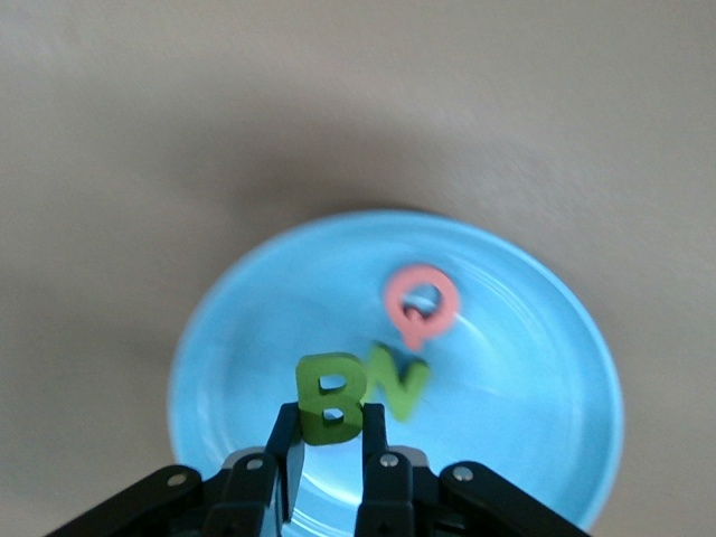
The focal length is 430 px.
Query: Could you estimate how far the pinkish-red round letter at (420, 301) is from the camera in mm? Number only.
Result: 193
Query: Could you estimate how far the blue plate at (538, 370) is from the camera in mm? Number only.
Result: 196
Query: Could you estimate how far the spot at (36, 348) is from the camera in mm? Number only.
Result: 220
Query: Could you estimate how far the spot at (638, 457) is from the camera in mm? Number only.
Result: 211
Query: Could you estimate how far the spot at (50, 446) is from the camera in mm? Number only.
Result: 232
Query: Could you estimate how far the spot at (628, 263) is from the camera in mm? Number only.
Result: 191
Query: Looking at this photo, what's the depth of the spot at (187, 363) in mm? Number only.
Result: 192
